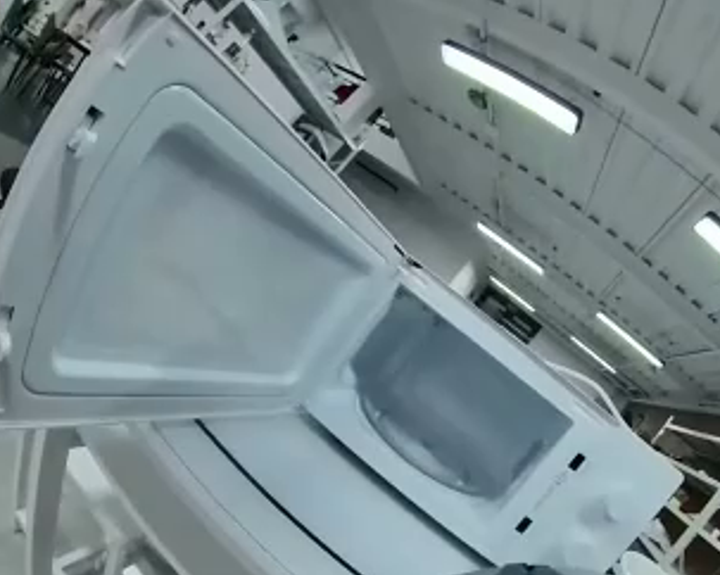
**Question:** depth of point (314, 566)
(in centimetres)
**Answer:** 23.5 cm

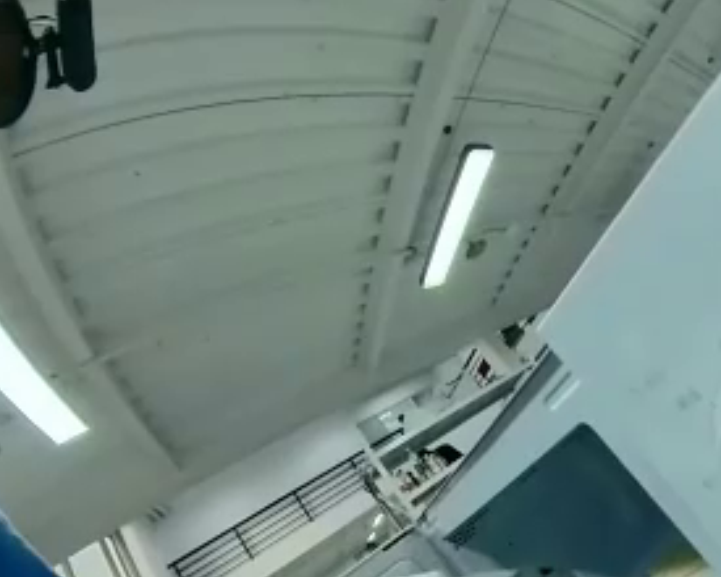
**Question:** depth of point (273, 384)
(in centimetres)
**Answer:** 341.3 cm

